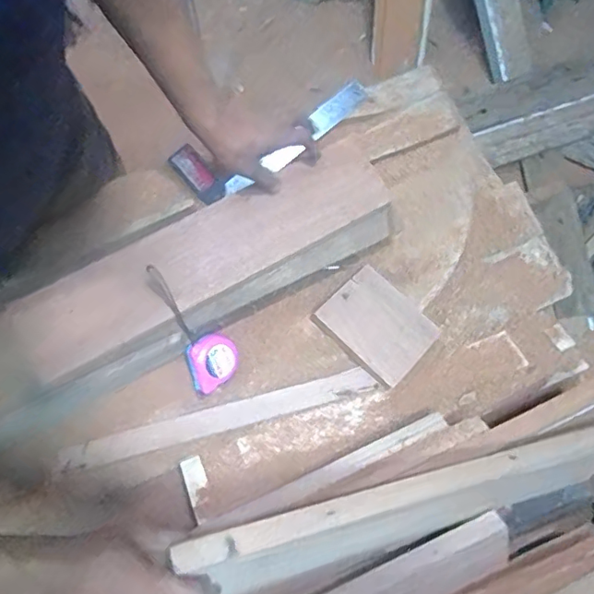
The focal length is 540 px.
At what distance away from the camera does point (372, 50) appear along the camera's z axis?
1.609 meters

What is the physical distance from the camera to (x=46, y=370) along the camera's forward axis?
2.087 ft

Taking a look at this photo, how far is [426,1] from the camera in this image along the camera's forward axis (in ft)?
4.800

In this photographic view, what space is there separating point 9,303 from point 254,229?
0.313 metres

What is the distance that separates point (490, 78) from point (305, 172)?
107.5 cm

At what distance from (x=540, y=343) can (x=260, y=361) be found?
1.357ft

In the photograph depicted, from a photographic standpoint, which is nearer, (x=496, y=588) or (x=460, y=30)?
(x=496, y=588)

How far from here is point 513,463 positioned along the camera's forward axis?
59.7 centimetres

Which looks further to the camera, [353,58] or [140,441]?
[353,58]

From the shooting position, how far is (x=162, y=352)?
66.8 cm

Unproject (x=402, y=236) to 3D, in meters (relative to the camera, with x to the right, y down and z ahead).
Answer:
(0.160, -0.091, 0.816)

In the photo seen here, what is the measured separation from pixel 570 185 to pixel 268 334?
1.113 m

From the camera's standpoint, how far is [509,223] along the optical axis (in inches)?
33.50

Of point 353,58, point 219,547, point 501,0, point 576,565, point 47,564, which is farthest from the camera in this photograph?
point 353,58

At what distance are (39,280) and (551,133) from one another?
1.377m

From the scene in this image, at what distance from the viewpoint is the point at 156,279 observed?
2.224ft

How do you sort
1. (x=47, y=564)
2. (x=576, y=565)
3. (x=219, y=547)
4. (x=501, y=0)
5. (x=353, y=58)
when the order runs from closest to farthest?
1. (x=47, y=564)
2. (x=219, y=547)
3. (x=576, y=565)
4. (x=501, y=0)
5. (x=353, y=58)

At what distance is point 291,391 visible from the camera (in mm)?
744

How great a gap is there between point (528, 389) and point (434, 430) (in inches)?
6.74

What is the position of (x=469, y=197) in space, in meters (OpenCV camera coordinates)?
(0.274, -0.157, 0.855)

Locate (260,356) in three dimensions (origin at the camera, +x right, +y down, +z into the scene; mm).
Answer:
(-51, 83, 754)

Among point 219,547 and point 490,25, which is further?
point 490,25

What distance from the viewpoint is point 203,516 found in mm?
675
